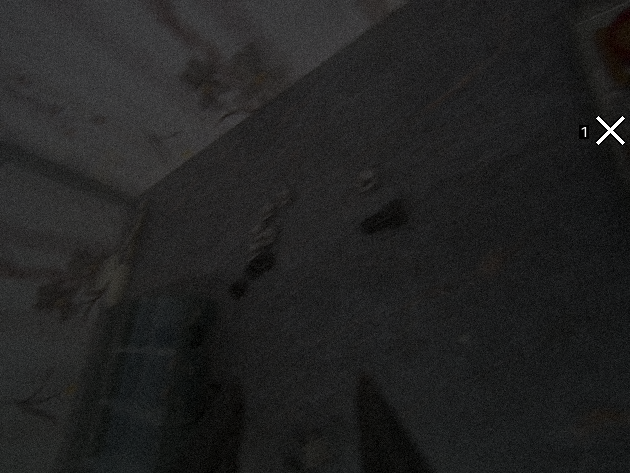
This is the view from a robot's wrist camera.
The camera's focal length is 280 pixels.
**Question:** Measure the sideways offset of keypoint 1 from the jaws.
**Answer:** 19.9 centimeters right

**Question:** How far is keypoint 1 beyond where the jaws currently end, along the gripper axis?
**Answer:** 12.1 centimeters

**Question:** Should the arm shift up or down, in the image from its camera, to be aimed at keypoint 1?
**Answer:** up

